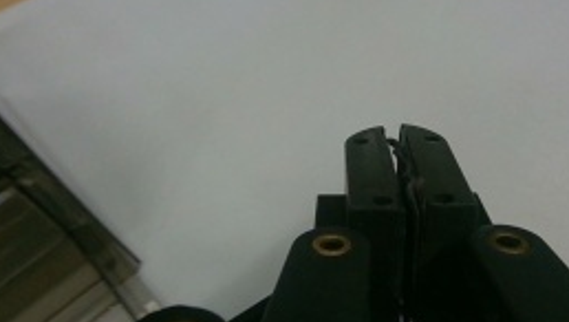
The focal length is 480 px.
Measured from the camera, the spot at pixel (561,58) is 8.7 inches away.
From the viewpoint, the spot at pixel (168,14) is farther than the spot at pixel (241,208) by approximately 3.1 inches.
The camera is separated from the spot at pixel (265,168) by 8.3 inches.
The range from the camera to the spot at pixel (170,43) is 10.5 inches.
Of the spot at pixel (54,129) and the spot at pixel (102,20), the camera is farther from the spot at pixel (102,20).
